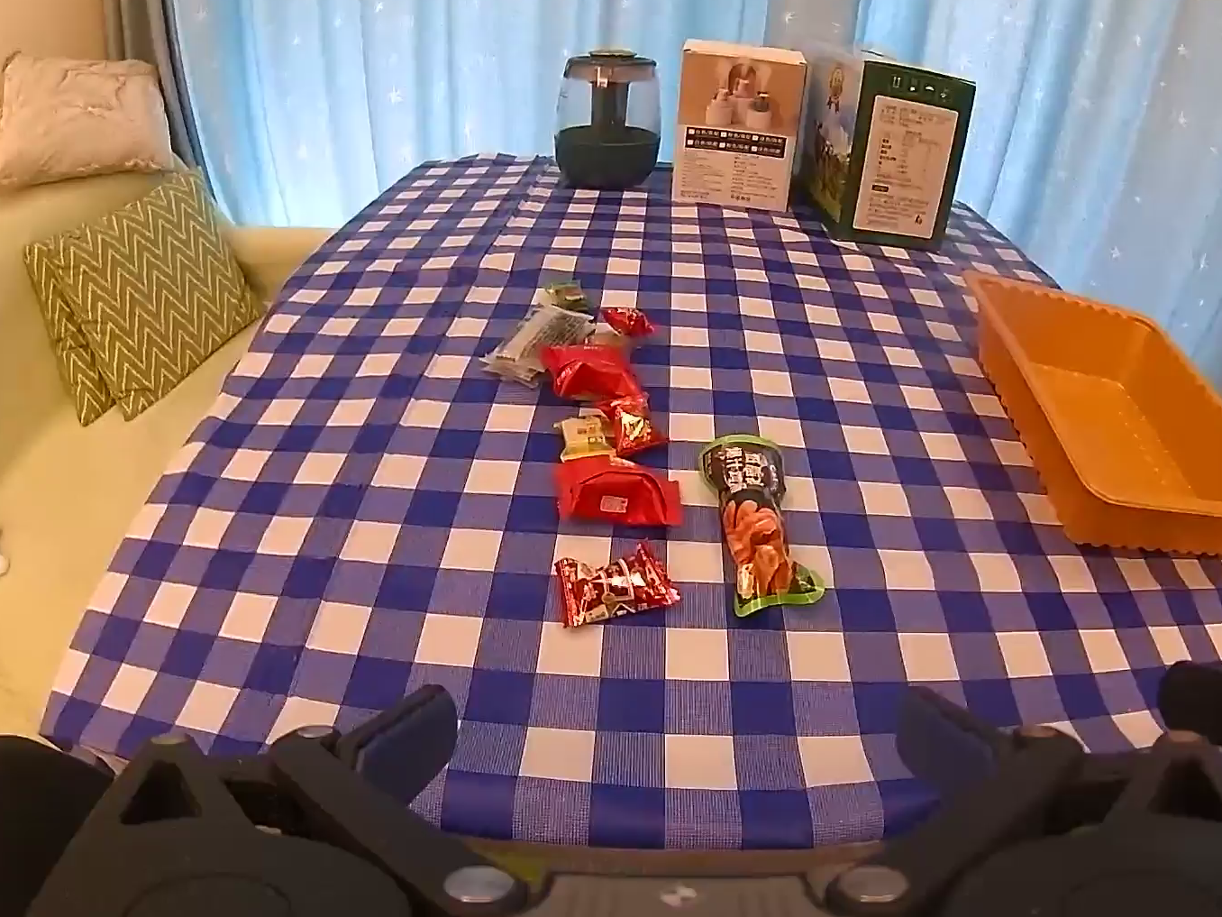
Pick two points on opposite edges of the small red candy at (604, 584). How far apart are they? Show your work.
True span ≈ 5.0 cm
Edge pixels: (561, 593), (665, 572)
Span in pixels = √((665 - 561)² + (593 - 572)²) = 106 px
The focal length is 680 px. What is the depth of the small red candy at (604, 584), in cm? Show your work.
Distance = focal length · true span / span in pixels = 680 · 5.0 / 106 = 32.1 cm
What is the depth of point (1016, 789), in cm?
7.3
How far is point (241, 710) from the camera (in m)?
0.255
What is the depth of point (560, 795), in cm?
24.8
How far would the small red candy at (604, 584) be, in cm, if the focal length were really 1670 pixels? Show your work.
Distance = focal length · true span / span in pixels = 1670 · 5.0 / 106 = 78.8 cm
